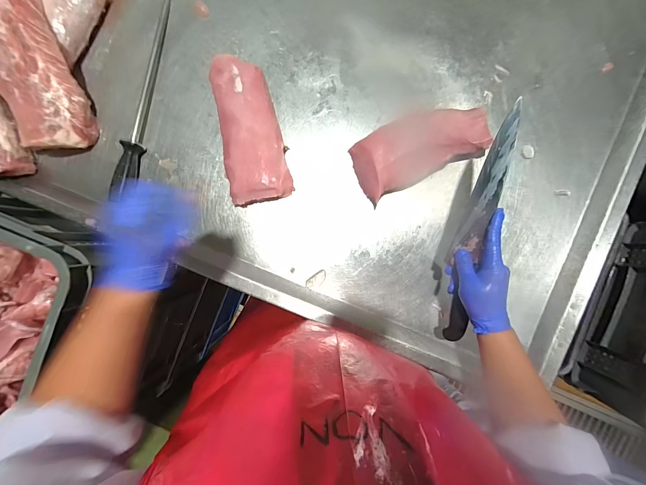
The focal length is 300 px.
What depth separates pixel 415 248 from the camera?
551 mm

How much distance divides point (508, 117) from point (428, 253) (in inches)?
9.74

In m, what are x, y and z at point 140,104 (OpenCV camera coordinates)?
(-0.361, -0.274, 0.587)

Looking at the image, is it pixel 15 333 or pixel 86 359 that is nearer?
pixel 86 359

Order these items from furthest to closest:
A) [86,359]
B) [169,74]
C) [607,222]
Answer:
[169,74] > [607,222] > [86,359]

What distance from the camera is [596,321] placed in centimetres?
83.9

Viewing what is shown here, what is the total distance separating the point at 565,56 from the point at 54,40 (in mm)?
914

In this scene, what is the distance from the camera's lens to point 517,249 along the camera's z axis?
53.4 centimetres

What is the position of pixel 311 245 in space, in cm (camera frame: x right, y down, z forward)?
(-2.3, 0.6, 56.5)

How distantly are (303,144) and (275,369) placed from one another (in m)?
0.405

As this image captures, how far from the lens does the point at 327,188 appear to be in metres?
0.564

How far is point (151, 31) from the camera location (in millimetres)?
587

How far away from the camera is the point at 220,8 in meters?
0.582

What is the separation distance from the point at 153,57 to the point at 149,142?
16.9 cm

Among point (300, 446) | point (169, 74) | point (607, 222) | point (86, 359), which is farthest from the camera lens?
point (169, 74)

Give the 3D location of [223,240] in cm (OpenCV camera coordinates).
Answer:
(-19.2, -0.3, 57.1)

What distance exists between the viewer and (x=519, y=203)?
1.755 ft

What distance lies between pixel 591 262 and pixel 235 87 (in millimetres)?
686

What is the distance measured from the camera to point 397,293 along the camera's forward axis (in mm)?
550

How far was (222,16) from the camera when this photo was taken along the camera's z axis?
0.581 m

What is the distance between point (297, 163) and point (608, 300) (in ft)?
3.077

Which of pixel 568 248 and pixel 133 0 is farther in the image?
pixel 133 0

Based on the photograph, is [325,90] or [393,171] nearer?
[393,171]
